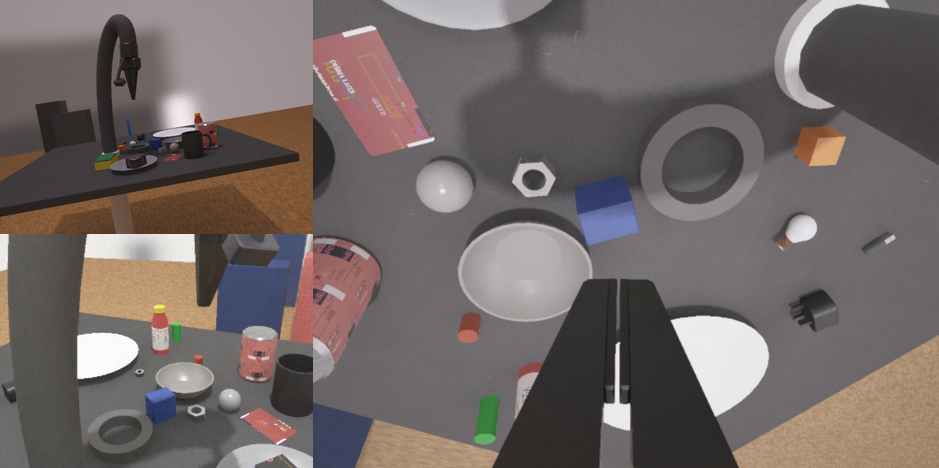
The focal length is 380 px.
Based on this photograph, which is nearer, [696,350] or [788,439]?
[696,350]

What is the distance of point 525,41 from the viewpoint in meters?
0.285

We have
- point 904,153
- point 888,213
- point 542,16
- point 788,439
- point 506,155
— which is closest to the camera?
point 542,16

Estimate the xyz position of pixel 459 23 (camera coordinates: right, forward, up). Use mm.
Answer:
(-111, 255, 141)

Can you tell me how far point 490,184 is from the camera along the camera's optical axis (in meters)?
0.346

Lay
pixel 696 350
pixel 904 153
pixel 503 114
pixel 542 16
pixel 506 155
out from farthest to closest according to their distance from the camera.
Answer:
pixel 696 350, pixel 904 153, pixel 506 155, pixel 503 114, pixel 542 16

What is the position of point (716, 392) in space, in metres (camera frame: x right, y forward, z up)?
(0.139, 0.591, -0.245)

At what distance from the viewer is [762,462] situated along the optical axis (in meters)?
2.286

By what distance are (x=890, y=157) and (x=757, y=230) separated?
0.152 m

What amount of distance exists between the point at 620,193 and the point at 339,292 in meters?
0.245

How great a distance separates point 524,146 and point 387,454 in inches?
73.91

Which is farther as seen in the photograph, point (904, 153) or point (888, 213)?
point (888, 213)

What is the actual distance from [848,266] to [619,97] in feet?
1.206

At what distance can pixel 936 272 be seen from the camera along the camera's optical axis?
20.67 inches

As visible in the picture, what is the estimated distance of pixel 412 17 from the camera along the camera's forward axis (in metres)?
0.266

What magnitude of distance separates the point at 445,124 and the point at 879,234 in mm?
486

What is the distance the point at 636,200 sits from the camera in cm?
38.1

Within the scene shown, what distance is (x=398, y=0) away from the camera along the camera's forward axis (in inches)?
9.60

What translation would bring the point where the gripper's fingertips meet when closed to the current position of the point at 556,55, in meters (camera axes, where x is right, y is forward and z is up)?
(-0.051, 0.202, 0.150)

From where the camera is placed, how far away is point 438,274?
39.4cm

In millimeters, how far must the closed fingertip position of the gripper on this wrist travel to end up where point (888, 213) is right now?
471

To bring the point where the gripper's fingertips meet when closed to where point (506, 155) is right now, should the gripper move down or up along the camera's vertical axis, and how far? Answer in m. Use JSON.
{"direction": "up", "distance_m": 0.081}

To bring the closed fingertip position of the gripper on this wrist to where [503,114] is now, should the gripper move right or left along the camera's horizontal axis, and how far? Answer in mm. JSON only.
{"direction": "left", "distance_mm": 98}

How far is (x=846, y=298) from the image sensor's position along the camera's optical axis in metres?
0.525

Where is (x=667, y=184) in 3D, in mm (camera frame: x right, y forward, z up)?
(41, 376, 48)

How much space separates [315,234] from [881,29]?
47.0 centimetres

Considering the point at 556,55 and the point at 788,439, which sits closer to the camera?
the point at 556,55
